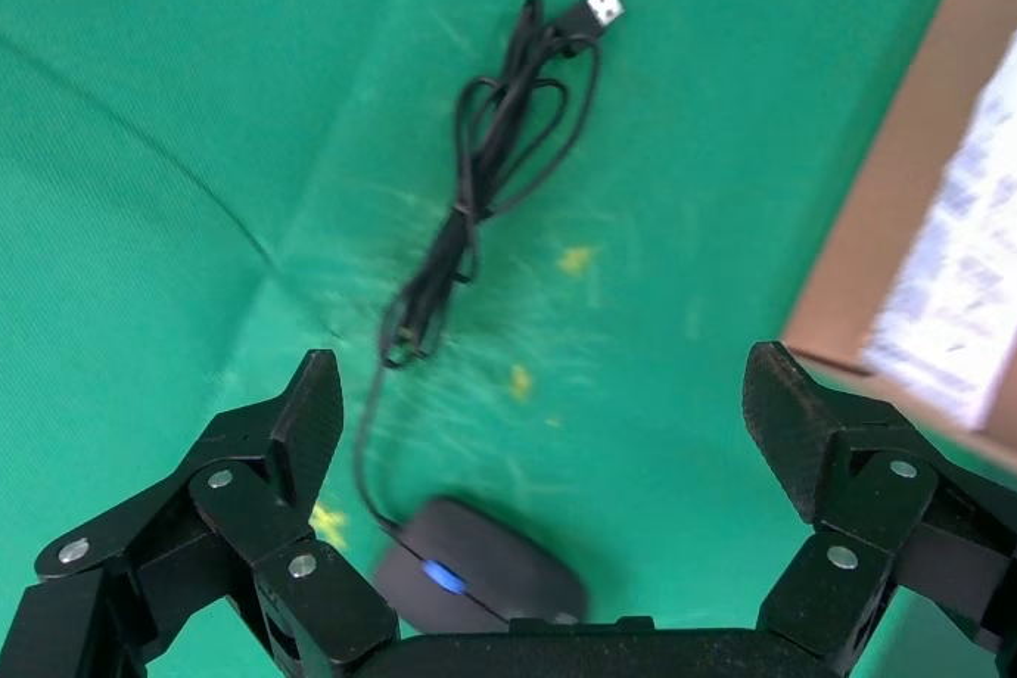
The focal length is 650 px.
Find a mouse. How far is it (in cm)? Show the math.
Location: (478, 568)
Edge pixels: (379, 564), (562, 564)
Apparent span = 562 - 379 = 183 px
Physical span ~ 8.8 cm
Depth = focal length * physical span / apparent span = 650 * 8.8 / 183 = 31.3 cm
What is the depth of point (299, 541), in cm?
8.5
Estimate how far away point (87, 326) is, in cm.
22.1
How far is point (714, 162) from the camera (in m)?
0.297
